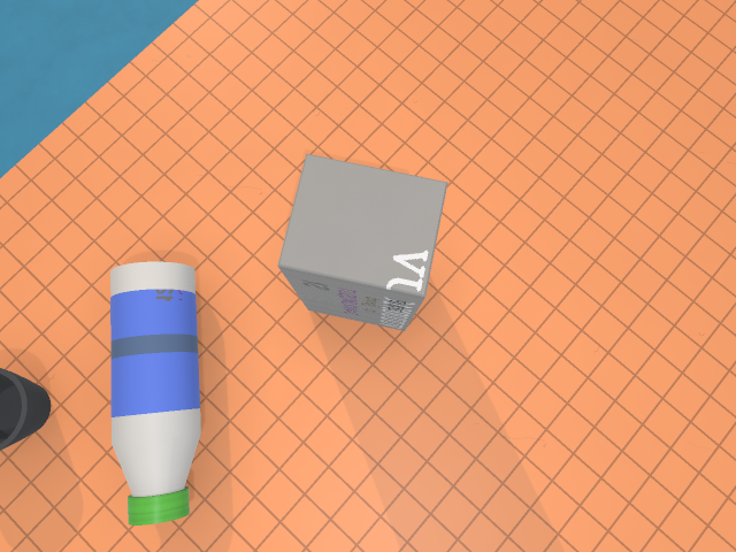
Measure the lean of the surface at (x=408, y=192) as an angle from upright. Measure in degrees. 90
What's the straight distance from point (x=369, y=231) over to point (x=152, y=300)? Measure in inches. 5.4
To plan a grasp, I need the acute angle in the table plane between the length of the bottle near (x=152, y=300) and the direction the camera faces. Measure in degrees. 7
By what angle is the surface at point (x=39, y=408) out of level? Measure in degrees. 77
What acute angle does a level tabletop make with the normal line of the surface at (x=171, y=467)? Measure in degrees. 43
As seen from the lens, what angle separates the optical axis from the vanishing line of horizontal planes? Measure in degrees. 78
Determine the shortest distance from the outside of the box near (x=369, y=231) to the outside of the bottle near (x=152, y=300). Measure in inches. 2.4
